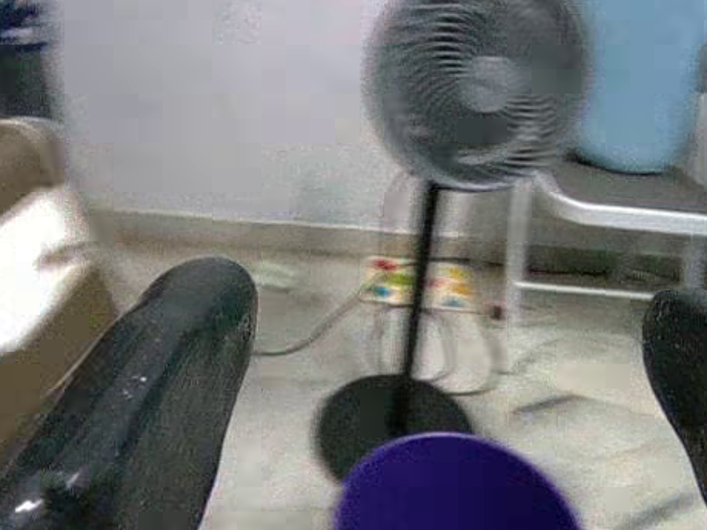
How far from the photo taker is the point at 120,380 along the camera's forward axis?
66mm

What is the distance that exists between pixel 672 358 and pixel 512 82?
2.067ft

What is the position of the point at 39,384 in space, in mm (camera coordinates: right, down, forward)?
(-170, 65, 356)

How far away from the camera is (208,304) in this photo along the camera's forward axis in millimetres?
82

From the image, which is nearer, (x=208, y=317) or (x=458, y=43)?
(x=208, y=317)

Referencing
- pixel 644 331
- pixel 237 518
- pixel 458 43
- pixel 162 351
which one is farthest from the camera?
pixel 237 518

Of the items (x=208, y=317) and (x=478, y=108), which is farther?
(x=478, y=108)

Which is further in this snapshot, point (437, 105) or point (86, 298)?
point (437, 105)

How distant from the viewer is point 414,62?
2.167 ft

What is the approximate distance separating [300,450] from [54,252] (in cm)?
74.0

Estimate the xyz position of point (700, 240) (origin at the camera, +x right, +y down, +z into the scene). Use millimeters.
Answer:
(691, -49, 1186)

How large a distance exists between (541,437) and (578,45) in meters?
0.705

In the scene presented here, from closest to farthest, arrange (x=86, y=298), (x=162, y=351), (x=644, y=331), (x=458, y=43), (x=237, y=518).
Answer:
(x=162, y=351) < (x=644, y=331) < (x=86, y=298) < (x=458, y=43) < (x=237, y=518)

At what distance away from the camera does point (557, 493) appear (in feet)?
2.215

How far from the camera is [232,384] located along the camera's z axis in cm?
9.6

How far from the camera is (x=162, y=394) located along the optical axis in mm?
67

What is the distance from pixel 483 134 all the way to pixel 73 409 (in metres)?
0.680

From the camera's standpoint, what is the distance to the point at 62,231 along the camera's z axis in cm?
39.1

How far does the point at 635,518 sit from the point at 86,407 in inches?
43.33

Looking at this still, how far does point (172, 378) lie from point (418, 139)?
25.72 inches

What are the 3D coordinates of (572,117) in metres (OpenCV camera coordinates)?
(0.251, -0.170, 0.697)

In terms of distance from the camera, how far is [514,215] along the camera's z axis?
1.235m

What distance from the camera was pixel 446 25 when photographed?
64.9 centimetres
